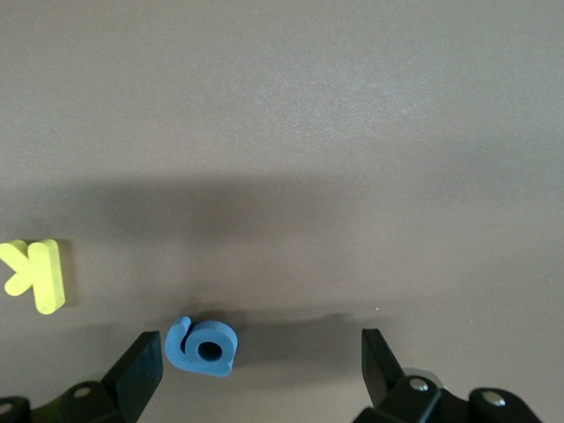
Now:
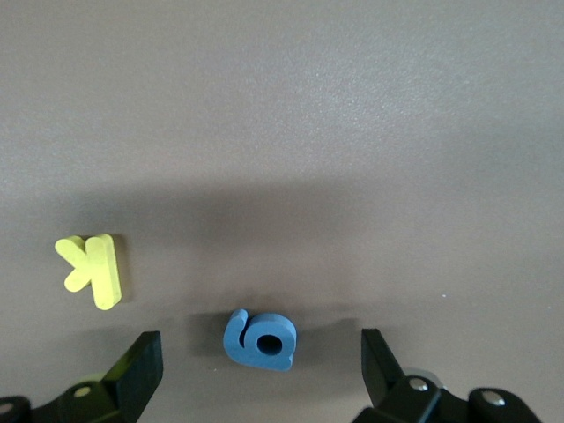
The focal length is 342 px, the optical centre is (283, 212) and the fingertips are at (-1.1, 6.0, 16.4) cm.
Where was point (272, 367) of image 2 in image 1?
[212, 372]
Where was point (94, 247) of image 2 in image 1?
[37, 252]
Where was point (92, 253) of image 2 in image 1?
[34, 258]
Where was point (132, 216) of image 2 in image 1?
[80, 221]
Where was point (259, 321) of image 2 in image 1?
[200, 329]
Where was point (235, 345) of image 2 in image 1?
[176, 350]
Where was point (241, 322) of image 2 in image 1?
[182, 329]
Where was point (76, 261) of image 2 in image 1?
[17, 265]
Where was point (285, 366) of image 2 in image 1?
[225, 371]
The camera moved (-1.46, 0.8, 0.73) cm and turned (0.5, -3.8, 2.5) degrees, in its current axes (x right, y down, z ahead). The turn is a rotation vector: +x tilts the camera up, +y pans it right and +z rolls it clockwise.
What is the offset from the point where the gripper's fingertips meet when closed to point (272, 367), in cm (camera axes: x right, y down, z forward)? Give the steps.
Same point in image 1: (212, 372)
Lens distortion: small
Corrected for the turn = (212, 372) rotated by (-0.5, 3.8, -2.5) degrees = (242, 376)
Parallax in x = 242 − 272 = -30 px
Pixels from centre = 242 − 283 = -41 px
Depth = (focal length × move right − pixels from centre × move ahead) / parallax = (342 × (-1.46) − (-41) × 0.73) / (-30) = (-499.32 − (-29.93)) / (-30) = -469.39 / (-30) = 15.6 cm
Right of the camera = (x − centre x) × depth / focal length = (272 − 283) × 15.6 / 342 = -0.5 cm
Down from the camera = (y − centre y) × depth / focal length = (367 − 212) × 15.6 / 342 = 7.1 cm
From the fingertips = (right, down, depth) − fingertips = (-0.5, 7.1, 15.6) − (-1.1, 6.0, 16.4) = (0.6, 1.1, -0.8) cm
If I closed now, would that point be between the fingertips? maybe
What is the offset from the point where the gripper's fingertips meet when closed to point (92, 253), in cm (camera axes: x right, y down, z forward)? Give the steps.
Same point in image 1: (34, 258)
Lens distortion: small
Corrected for the turn = (34, 258) rotated by (-0.5, 3.8, -2.5) degrees = (69, 269)
Parallax in x = 69 − 92 = -23 px
Pixels from centre = 69 − 283 = -214 px
Depth = (focal length × move right − pixels from centre × move ahead) / parallax = (342 × (-1.46) − (-214) × 0.73) / (-23) = (-499.32 − (-156.22)) / (-23) = -343.1 / (-23) = 14.9 cm
Right of the camera = (x − centre x) × depth / focal length = (92 − 283) × 14.9 / 342 = -8.3 cm
Down from the camera = (y − centre y) × depth / focal length = (253 − 212) × 14.9 / 342 = 1.8 cm
From the fingertips = (right, down, depth) − fingertips = (-8.3, 1.8, 14.9) − (-1.1, 6.0, 16.4) = (-7.2, -4.2, -1.5) cm
If I closed now, would that point be between the fingertips? no
